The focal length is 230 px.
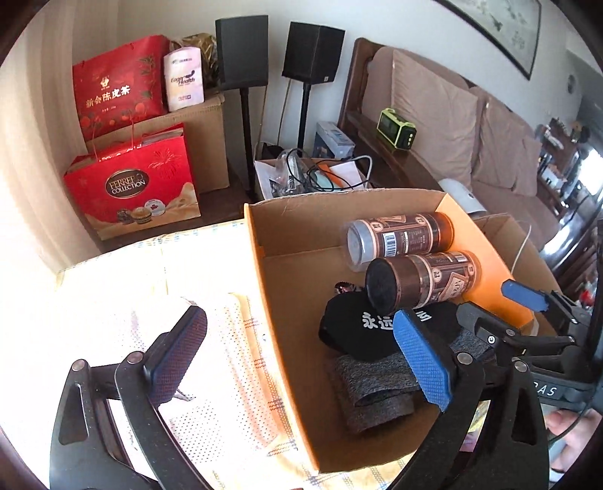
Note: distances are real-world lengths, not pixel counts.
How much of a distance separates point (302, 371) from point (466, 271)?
0.229m

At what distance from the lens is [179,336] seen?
78 millimetres

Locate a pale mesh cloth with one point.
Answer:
[211,377]

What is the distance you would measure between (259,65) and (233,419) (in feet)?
2.364

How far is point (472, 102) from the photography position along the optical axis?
716 mm

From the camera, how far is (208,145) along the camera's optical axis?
1.737 feet

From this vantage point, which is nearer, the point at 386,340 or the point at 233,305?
the point at 386,340

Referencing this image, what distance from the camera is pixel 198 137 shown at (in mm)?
500

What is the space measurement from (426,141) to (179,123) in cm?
80.3

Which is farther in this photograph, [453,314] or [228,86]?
[228,86]

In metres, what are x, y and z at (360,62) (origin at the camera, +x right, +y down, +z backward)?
(0.250, -0.744, -0.726)

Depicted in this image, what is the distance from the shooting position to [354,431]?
153 millimetres

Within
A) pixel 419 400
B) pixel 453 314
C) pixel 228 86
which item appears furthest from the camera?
pixel 228 86

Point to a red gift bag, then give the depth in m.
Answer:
[132,189], 0.426 m

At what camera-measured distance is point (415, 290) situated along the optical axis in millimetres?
212

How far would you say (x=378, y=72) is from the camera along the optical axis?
0.689 meters

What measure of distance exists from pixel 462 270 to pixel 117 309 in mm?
437

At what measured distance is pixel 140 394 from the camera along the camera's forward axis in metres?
0.046

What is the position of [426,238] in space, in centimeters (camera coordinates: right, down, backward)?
(16.6, -0.7, -27.5)
